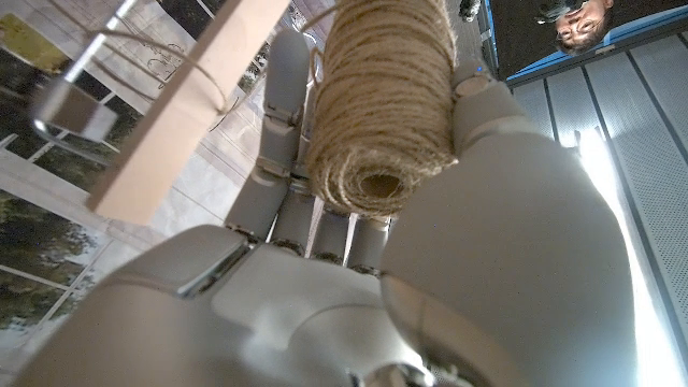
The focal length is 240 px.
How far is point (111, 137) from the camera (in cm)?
39.9
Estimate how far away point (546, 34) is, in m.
1.530
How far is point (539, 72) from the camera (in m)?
1.699
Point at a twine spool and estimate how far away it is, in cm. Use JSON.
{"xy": [381, 141], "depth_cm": 7.9}
